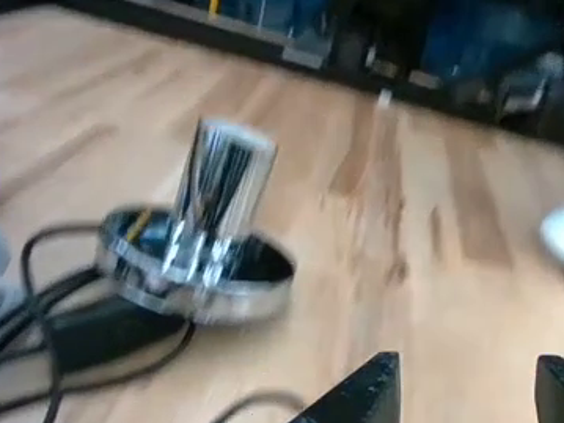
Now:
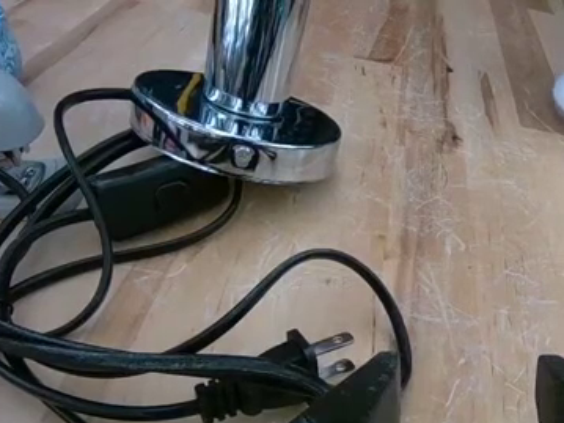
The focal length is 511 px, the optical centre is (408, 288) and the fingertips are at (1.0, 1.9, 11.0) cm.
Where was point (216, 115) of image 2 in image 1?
[178, 251]
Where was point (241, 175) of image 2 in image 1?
[197, 312]
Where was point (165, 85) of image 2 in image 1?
[134, 222]
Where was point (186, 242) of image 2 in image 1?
[135, 376]
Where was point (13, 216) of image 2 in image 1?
out of view
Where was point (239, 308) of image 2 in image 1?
out of view
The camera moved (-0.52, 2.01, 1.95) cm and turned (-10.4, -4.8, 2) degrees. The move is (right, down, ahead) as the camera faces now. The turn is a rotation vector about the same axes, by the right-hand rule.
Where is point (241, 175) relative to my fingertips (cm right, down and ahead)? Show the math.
Match in image 1: (197, 312)
Lens distortion: small
Without the rotation = (197, 312) rotated by (10.4, 4.8, -2) degrees = (244, 226)
Disparity in y = 226 - 175 = 51 px
Pixels from centre = 226 - 288 = -62 px
Depth = (focal length * move down - pixels from centre * move ahead) / disparity = (511 * 2.01 - (-62) * 1.95) / 51 = (1027.11 - (-120.9)) / 51 = 1148.01 / 51 = 22.5 cm
Right of the camera = (x - centre x) * depth / focal length = (241 - 408) * 22.5 / 511 = -7.4 cm
Down from the camera = (y - centre y) * depth / focal length = (175 - 288) * 22.5 / 511 = -5.0 cm
Offset = (right, down, depth) - fingertips = (-7.4, -5.0, 22.5) - (1.0, 1.9, 11.0) = (-8.4, -6.9, 11.5) cm
Between the fingers? no
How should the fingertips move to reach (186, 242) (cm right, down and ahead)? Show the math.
Match in image 1: (135, 376)
Lens distortion: small
Without the rotation = (135, 376) rotated by (10.4, 4.8, -2) degrees = (193, 289)
Disparity in y = 289 - 242 = 47 px
Pixels from centre = 289 - 288 = 1 px
Depth = (focal length * move down - pixels from centre * move ahead) / disparity = (511 * 2.01 - 1 * 1.95) / 47 = (1027.11 - 1.95) / 47 = 1025.16 / 47 = 21.8 cm
Right of the camera = (x - centre x) * depth / focal length = (186 - 408) * 21.8 / 511 = -9.5 cm
Down from the camera = (y - centre y) * depth / focal length = (242 - 288) * 21.8 / 511 = -2.0 cm
Offset = (right, down, depth) - fingertips = (-9.5, -2.0, 21.8) - (1.0, 1.9, 11.0) = (-10.5, -3.9, 10.8) cm
Between the fingers? no
